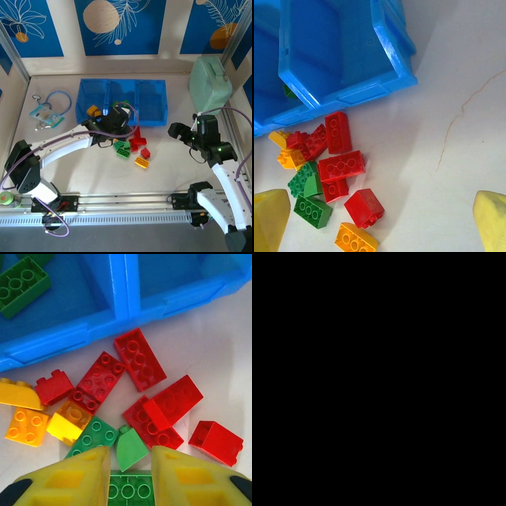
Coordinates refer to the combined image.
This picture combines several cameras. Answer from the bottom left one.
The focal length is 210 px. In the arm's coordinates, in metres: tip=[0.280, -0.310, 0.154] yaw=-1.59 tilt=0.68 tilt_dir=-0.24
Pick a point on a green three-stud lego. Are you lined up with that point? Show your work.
Green three-stud lego: at (127, 490)
Spot straight below the gripper: (110, 439)
Gap right in the image ≈ 0.017 m
Gap up in the image ≈ -0.048 m
Image right, in the arm's axes = (cos(yaw), sin(yaw)) = (cos(-1.59), sin(-1.59)) = (-0.019, -1.000)
Image up, in the arm's axes = (-sin(yaw), cos(yaw)) = (1.000, -0.019)
Move = gap right · image right + gap up · image up = 0.017 · (-0.019, -1.000) + (-0.048) · (1.000, -0.019) = (-0.048, -0.016) m
Goal = tip + move = (0.280, -0.310) + (-0.048, -0.016) = (0.232, -0.326) m
Distance to move = √((-0.048)² + (-0.016)²) = 0.051 m
Lined up (within 0.02 m)? 0.051 ≥ 0.02, so no
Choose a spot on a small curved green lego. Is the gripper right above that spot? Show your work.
Small curved green lego: at (131, 450)
Spot straight below the gripper: (110, 439)
Gap right in the image ≈ 0.019 m
Gap up in the image ≈ -0.009 m
Image right, in the arm's axes = (cos(yaw), sin(yaw)) = (cos(-1.59), sin(-1.59)) = (-0.019, -1.000)
Image up, in the arm's axes = (-sin(yaw), cos(yaw)) = (1.000, -0.019)
Move = gap right · image right + gap up · image up = 0.019 · (-0.019, -1.000) + (-0.009) · (1.000, -0.019) = (-0.009, -0.019) m
Goal = tip + move = (0.280, -0.310) + (-0.009, -0.019) = (0.271, -0.329) m
Distance to move = √((-0.009)² + (-0.019)²) = 0.021 m
Lined up (within 0.02 m)? 0.021 ≥ 0.02, so no
